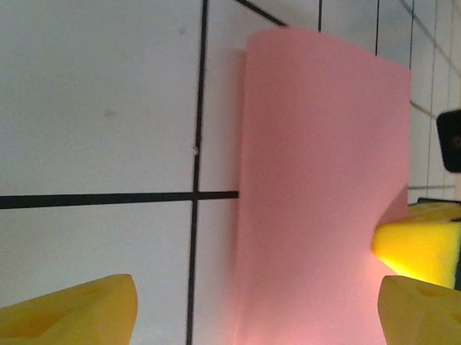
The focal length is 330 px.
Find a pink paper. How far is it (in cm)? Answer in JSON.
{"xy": [327, 115], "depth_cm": 15.8}
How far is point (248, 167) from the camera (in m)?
0.164
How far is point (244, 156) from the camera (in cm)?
16.5
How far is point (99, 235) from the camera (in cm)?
11.8
